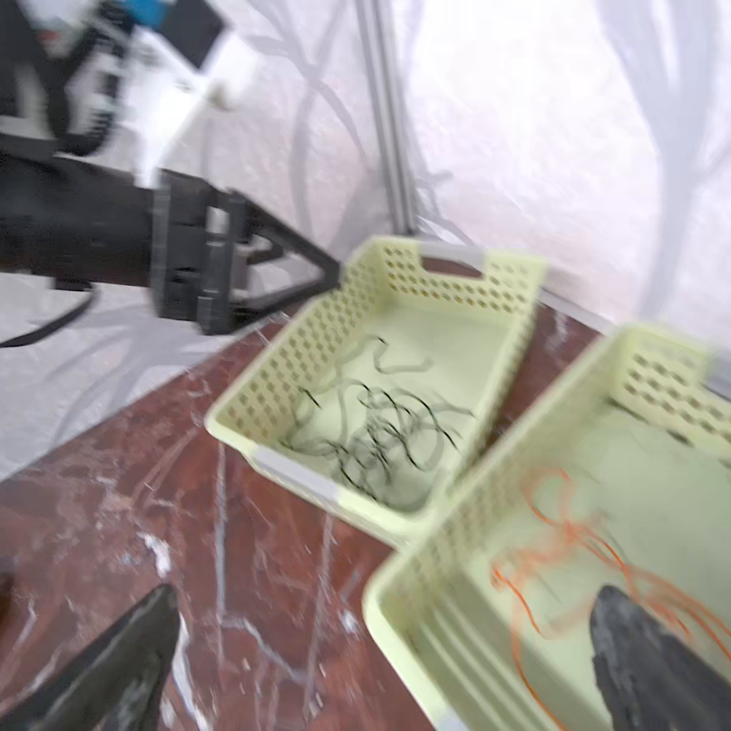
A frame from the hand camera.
Estimate how much forward motion is left before the fingertips draw level with the green basket located at (421, 333). (in metres) Return JSON.
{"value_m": 0.394}
How much do the fingers need to go left or right to get in line with the green basket located at (421, 333), in metres? Return JSON. Positive means right.
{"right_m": 0.054}
